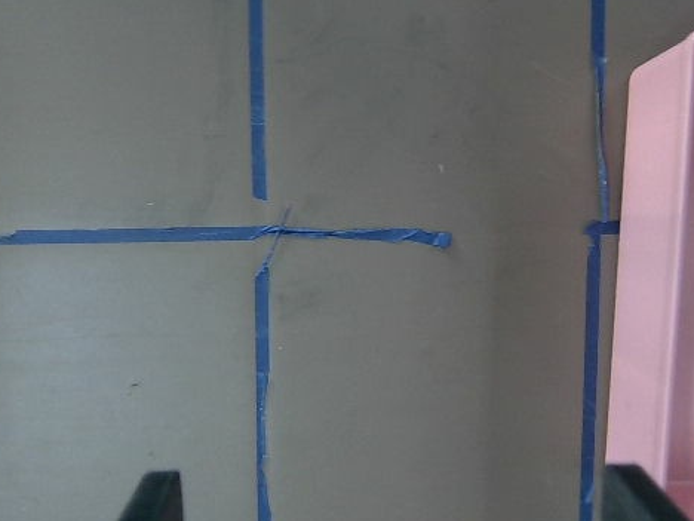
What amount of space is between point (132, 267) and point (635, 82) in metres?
0.37

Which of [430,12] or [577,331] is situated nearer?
[430,12]

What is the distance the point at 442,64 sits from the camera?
472mm

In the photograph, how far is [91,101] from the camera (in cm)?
47.0

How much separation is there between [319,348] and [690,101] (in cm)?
28.3

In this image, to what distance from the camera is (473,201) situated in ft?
1.59

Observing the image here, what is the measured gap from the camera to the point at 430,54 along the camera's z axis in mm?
471

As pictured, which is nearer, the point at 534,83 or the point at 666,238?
the point at 666,238

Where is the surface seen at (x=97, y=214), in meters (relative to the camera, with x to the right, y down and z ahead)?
(-0.176, -0.032, 0.481)

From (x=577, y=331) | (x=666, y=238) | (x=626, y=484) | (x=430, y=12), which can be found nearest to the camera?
(x=626, y=484)

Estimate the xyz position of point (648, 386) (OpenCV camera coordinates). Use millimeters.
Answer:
(187, 78, 432)

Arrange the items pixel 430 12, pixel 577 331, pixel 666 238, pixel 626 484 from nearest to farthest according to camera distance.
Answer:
pixel 626 484 < pixel 666 238 < pixel 430 12 < pixel 577 331

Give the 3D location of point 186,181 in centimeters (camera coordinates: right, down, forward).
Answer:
(-11.3, -5.5, 47.9)

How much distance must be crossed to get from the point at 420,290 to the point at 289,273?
9.3 centimetres

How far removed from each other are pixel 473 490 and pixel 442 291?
149 millimetres

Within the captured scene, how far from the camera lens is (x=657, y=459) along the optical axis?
1.354ft

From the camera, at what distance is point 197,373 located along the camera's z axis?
1.629 feet

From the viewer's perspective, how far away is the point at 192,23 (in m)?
0.47

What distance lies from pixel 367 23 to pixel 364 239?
0.15 m

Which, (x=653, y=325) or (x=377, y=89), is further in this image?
(x=377, y=89)

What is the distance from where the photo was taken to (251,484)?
0.51 m

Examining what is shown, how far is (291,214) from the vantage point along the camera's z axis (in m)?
0.48

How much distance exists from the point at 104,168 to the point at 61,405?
17.4 cm
